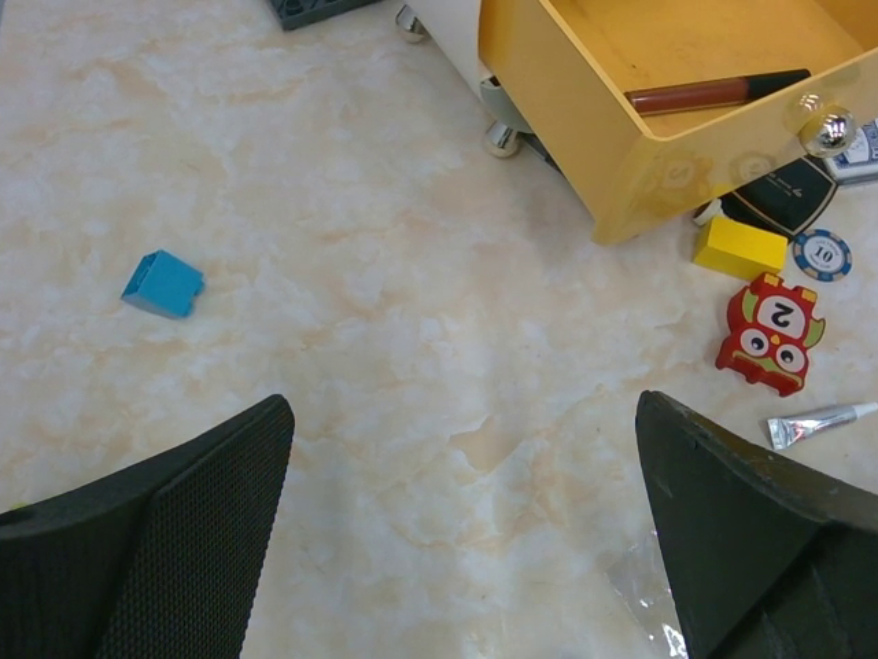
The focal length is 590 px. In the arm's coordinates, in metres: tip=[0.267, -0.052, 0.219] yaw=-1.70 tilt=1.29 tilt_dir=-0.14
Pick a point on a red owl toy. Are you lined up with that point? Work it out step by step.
Red owl toy: at (775, 328)
Going straight down, the gripper lands at: (449, 510)
Offset right in the picture ≈ 0.200 m
Offset up in the picture ≈ 0.107 m
Picture right, in the arm's axes = (cos(yaw), sin(yaw)) = (cos(-1.70), sin(-1.70)) = (-0.129, -0.992)
Picture up, in the arm's axes = (-sin(yaw), cos(yaw)) = (0.992, -0.129)
Move = offset right * picture right + offset up * picture up = 0.200 * (-0.129, -0.992) + 0.107 * (0.992, -0.129) = (0.080, -0.212) m
New position = tip + move = (0.267, -0.052) + (0.080, -0.212) = (0.347, -0.264) m
Length of the move = sqrt(0.080^2 + (-0.212)^2) = 0.227 m
Lined up (within 0.02 m)? 0.227 >= 0.02, so no
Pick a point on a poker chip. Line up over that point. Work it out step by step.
Poker chip: at (823, 257)
Going straight down, the gripper lands at: (449, 510)
Offset right in the picture ≈ 0.254 m
Offset up in the picture ≈ 0.167 m
Picture right, in the arm's axes = (cos(yaw), sin(yaw)) = (cos(-1.70), sin(-1.70)) = (-0.129, -0.992)
Picture up, in the arm's axes = (-sin(yaw), cos(yaw)) = (0.992, -0.129)
Move = offset right * picture right + offset up * picture up = 0.254 * (-0.129, -0.992) + 0.167 * (0.992, -0.129) = (0.133, -0.274) m
New position = tip + move = (0.267, -0.052) + (0.133, -0.274) = (0.400, -0.326) m
Length of the move = sqrt(0.133^2 + (-0.274)^2) = 0.305 m
Lined up to begin with (within 0.02 m)? 0.305 >= 0.02, so no
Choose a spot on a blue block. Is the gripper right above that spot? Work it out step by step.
Blue block: at (165, 284)
Going straight down, the gripper lands at: (449, 510)
Offset right in the picture ≈ -0.173 m
Offset up in the picture ≈ 0.125 m
Picture right, in the arm's axes = (cos(yaw), sin(yaw)) = (cos(-1.70), sin(-1.70)) = (-0.129, -0.992)
Picture up, in the arm's axes = (-sin(yaw), cos(yaw)) = (0.992, -0.129)
Move = offset right * picture right + offset up * picture up = -0.173 * (-0.129, -0.992) + 0.125 * (0.992, -0.129) = (0.146, 0.155) m
New position = tip + move = (0.267, -0.052) + (0.146, 0.155) = (0.413, 0.103) m
Length of the move = sqrt(0.146^2 + 0.155^2) = 0.213 m
Lined up (within 0.02 m)? 0.213 >= 0.02, so no
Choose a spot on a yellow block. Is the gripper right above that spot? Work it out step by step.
Yellow block: at (738, 250)
Going straight down, the gripper lands at: (449, 510)
Offset right in the picture ≈ 0.182 m
Offset up in the picture ≈ 0.158 m
Picture right, in the arm's axes = (cos(yaw), sin(yaw)) = (cos(-1.70), sin(-1.70)) = (-0.129, -0.992)
Picture up, in the arm's axes = (-sin(yaw), cos(yaw)) = (0.992, -0.129)
Move = offset right * picture right + offset up * picture up = 0.182 * (-0.129, -0.992) + 0.158 * (0.992, -0.129) = (0.133, -0.201) m
New position = tip + move = (0.267, -0.052) + (0.133, -0.201) = (0.400, -0.253) m
Length of the move = sqrt(0.133^2 + (-0.201)^2) = 0.241 m
Lined up (within 0.02 m)? 0.241 >= 0.02, so no
